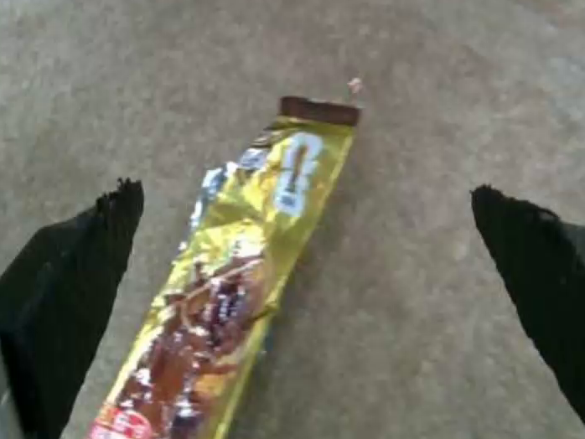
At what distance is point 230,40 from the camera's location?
0.258 m

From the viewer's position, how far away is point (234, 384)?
0.532 ft

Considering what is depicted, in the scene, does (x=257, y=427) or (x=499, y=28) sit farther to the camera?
(x=499, y=28)

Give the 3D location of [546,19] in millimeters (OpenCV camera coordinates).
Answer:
(159, -95, 258)

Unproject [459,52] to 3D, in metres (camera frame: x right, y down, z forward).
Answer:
(0.102, -0.077, 0.250)

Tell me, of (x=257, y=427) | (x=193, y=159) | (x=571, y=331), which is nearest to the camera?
(x=571, y=331)

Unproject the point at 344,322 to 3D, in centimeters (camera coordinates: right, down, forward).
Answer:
(2.3, 3.6, 19.0)

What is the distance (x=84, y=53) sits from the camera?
0.258m

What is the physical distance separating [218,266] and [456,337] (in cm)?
10.9

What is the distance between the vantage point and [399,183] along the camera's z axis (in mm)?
217

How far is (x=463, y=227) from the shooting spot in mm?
207

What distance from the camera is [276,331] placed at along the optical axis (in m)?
0.191

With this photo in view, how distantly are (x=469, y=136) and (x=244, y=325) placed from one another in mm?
147

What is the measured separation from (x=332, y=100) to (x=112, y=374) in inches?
6.24

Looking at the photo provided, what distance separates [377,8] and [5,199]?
0.241 meters

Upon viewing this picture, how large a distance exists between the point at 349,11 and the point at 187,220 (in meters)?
0.148

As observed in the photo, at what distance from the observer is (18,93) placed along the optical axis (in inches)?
9.76

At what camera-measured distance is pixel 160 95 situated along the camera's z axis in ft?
0.800

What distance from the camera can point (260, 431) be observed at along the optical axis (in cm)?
17.5

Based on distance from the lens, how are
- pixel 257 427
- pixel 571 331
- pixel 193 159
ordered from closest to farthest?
1. pixel 571 331
2. pixel 257 427
3. pixel 193 159

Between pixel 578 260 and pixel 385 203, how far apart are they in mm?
128

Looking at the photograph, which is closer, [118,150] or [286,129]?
[286,129]

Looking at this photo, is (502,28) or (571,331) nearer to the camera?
(571,331)
